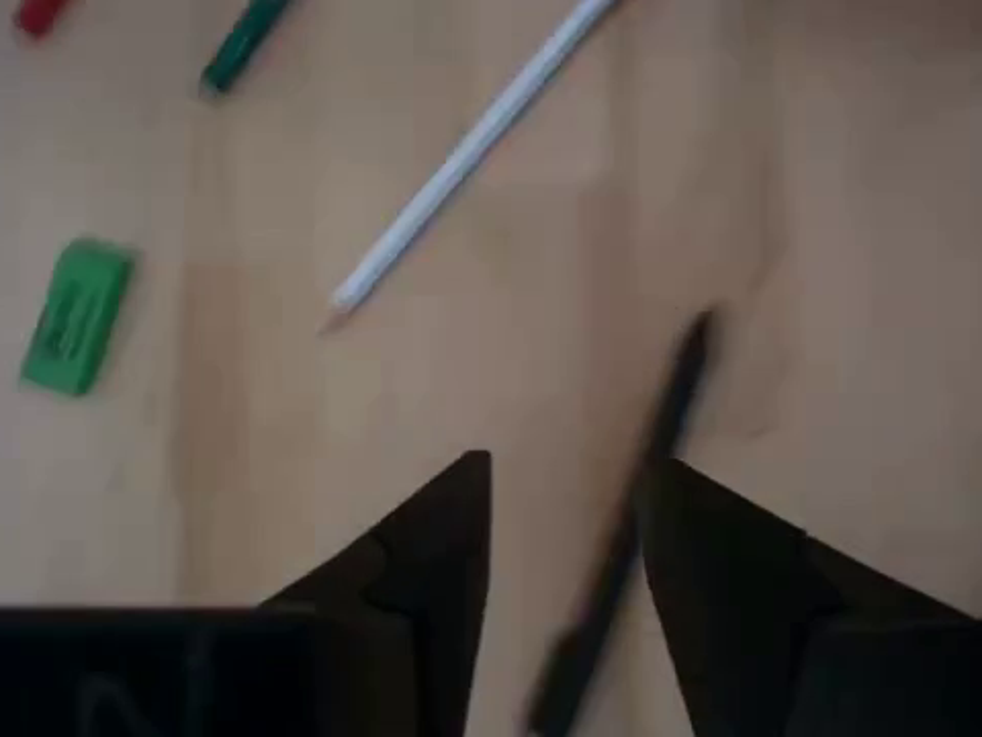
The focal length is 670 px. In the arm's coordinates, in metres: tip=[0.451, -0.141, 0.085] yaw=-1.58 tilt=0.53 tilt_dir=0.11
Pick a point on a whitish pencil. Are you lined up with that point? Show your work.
Whitish pencil: pixel (469, 152)
Where the gripper would land: (574, 492)
Offset right in the picture ≈ -0.029 m
Offset up in the picture ≈ 0.102 m
Picture right, in the arm's axes = (cos(yaw), sin(yaw)) = (cos(-1.58), sin(-1.58)) = (-0.009, -1.000)
Picture up, in the arm's axes = (-sin(yaw), cos(yaw)) = (1.000, -0.009)
Move = offset right × picture right + offset up × picture up = -0.029 × (-0.009, -1.000) + 0.102 × (1.000, -0.009) = (0.102, 0.028) m
New position = tip + move = (0.451, -0.141) + (0.102, 0.028) = (0.553, -0.113) m
Distance to move = √(0.102² + 0.028²) = 0.106 m
Lined up (within 0.02 m)? 0.106 ≥ 0.02, so no
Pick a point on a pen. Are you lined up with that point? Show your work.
Pen: pixel (676, 396)
Where the gripper would land: (574, 492)
Offset right in the picture ≈ 0.030 m
Offset up in the picture ≈ 0.027 m
Picture right, in the arm's axes = (cos(yaw), sin(yaw)) = (cos(-1.58), sin(-1.58)) = (-0.009, -1.000)
Picture up, in the arm's axes = (-sin(yaw), cos(yaw)) = (1.000, -0.009)
Move = offset right × picture right + offset up × picture up = 0.030 × (-0.009, -1.000) + 0.027 × (1.000, -0.009) = (0.027, -0.030) m
New position = tip + move = (0.451, -0.141) + (0.027, -0.030) = (0.478, -0.171) m
Distance to move = √(0.027² + (-0.030)²) = 0.040 m
Lined up (within 0.02 m)? 0.040 ≥ 0.02, so no
